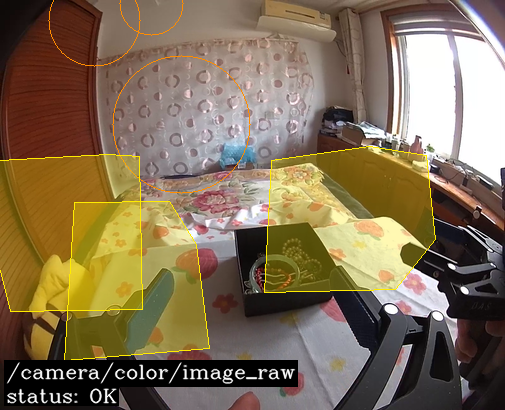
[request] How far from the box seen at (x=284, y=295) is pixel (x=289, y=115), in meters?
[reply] 2.1 meters
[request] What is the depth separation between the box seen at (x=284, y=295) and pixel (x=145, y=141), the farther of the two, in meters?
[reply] 1.5 meters
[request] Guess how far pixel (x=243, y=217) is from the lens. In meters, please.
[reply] 0.9 meters
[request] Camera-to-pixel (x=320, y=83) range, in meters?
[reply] 1.8 meters
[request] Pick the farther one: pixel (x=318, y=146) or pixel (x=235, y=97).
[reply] pixel (x=318, y=146)
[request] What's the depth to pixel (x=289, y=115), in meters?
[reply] 1.9 meters
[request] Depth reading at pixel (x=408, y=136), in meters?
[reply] 1.4 meters
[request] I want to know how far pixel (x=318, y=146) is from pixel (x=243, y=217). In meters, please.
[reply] 1.7 meters
